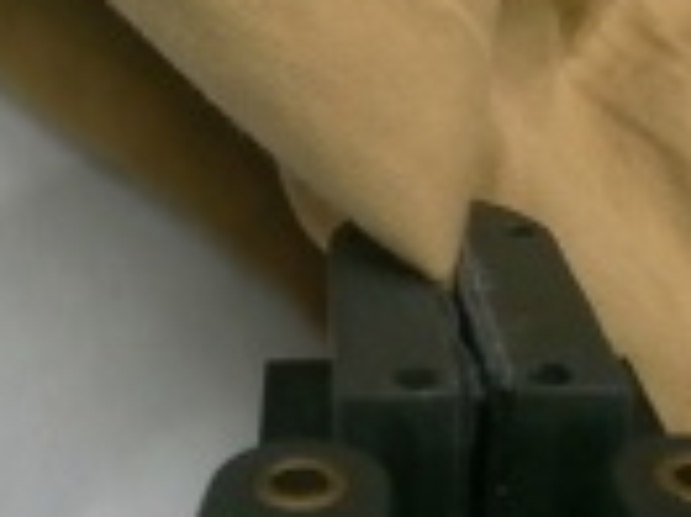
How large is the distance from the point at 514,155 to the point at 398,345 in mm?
51

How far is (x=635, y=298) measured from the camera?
132 millimetres

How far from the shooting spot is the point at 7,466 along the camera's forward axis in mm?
119

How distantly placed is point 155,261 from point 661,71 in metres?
0.069

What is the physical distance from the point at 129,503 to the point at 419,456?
55mm

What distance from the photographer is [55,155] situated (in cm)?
13.2

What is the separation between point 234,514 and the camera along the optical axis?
2.59 inches

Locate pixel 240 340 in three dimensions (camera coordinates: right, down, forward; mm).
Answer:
(-12, 9, 135)

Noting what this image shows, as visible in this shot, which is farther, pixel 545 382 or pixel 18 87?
pixel 18 87

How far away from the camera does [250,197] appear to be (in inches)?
5.20

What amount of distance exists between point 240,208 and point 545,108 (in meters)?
0.038

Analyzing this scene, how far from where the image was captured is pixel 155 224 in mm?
135

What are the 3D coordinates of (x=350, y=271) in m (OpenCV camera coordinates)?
(0.000, 0.001, 0.092)

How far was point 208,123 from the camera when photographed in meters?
0.131

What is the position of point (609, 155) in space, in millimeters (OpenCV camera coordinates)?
(33, -13, 142)

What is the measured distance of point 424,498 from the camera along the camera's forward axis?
0.079m

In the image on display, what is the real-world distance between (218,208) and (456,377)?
0.060 m

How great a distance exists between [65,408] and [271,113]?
4.9 cm

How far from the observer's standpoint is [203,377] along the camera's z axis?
132 mm
